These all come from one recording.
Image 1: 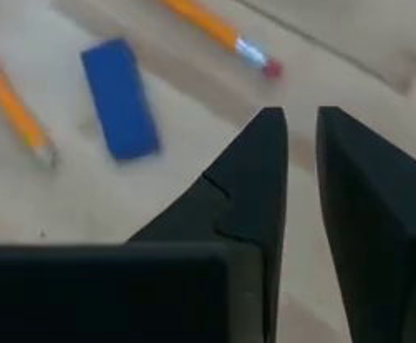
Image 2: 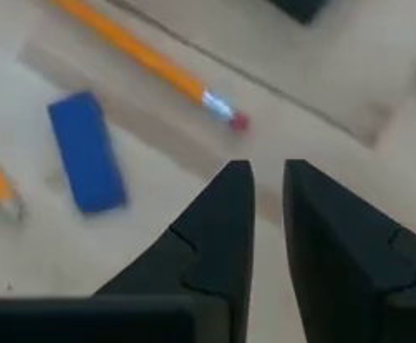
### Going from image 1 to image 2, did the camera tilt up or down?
up

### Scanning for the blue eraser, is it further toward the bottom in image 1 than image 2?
no

